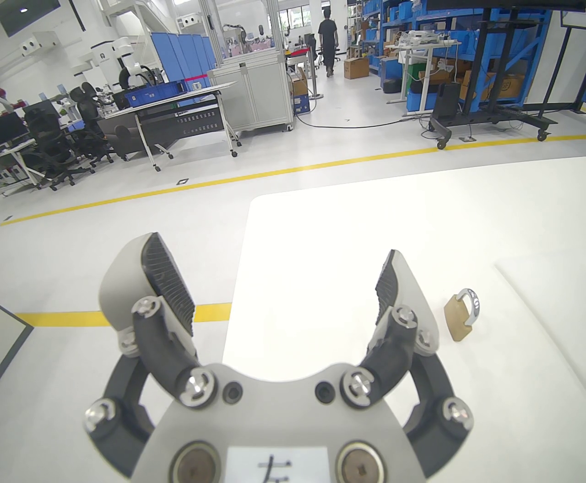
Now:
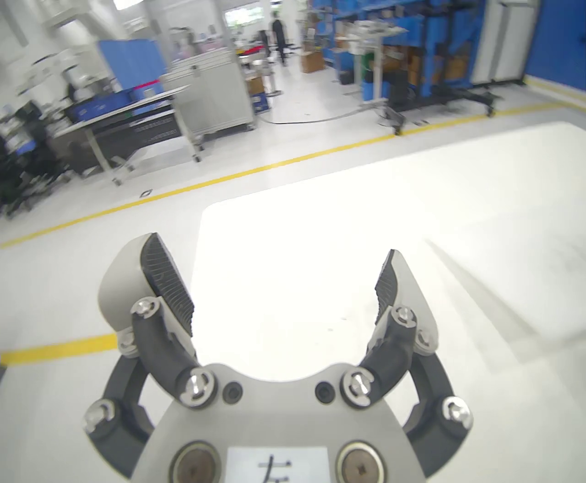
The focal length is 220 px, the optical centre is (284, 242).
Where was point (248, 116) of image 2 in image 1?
[288, 116]
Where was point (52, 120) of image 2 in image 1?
[103, 103]
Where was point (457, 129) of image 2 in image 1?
[505, 149]
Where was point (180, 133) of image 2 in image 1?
[221, 128]
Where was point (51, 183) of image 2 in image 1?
[95, 162]
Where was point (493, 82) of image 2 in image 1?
[548, 105]
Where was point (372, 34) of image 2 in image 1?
[424, 45]
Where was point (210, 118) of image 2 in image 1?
[250, 115]
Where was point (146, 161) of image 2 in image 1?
[185, 151]
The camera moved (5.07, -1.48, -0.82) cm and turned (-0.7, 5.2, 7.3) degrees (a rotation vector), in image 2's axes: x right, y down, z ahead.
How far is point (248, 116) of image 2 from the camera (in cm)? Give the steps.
Same point in image 1: (288, 116)
Lens distortion: small
Without the rotation = (288, 116) rotated by (0.7, -5.2, -7.3) degrees = (252, 113)
Parallax in x = 252 − 248 = 4 px, too small to triangulate
Depth by eye ≈ 292.6 cm
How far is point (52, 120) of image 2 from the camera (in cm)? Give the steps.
Same point in image 1: (103, 103)
Lens distortion: too large to triangulate
Depth by eye ≈ 254.4 cm
